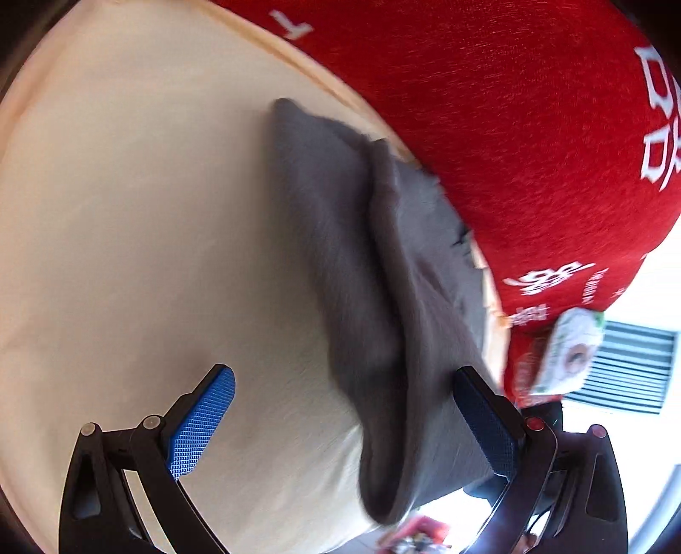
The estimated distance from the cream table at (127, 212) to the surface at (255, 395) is 13.0 cm.
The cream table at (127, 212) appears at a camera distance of 9.7 cm.
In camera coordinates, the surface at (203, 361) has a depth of 13.1 cm.
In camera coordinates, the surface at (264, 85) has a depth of 13.8 cm.
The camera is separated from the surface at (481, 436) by 7.5 cm.
